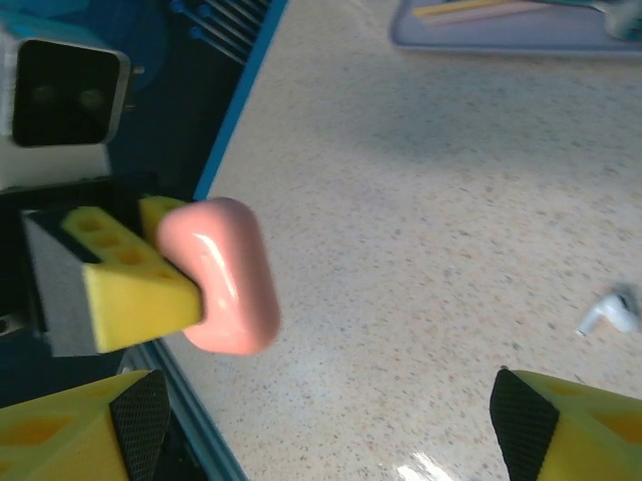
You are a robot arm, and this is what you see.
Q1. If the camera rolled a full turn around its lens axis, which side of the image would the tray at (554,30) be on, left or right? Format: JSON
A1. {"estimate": "right"}

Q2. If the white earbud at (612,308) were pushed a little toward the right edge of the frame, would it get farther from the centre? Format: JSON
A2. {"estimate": "yes"}

